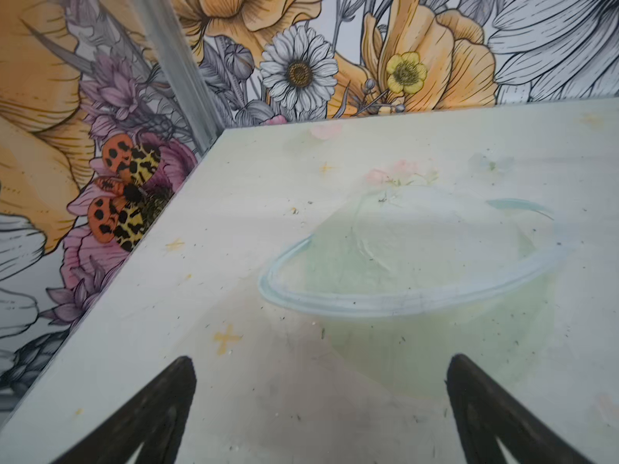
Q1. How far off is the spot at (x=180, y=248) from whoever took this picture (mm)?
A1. 294 mm

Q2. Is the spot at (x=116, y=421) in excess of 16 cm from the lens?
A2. No

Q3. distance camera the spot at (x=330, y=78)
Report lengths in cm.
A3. 41.8 cm

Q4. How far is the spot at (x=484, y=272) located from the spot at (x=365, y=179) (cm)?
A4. 15.5 cm

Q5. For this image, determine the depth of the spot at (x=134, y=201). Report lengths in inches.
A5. 14.9 in

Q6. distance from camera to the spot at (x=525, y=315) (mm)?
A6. 180 mm

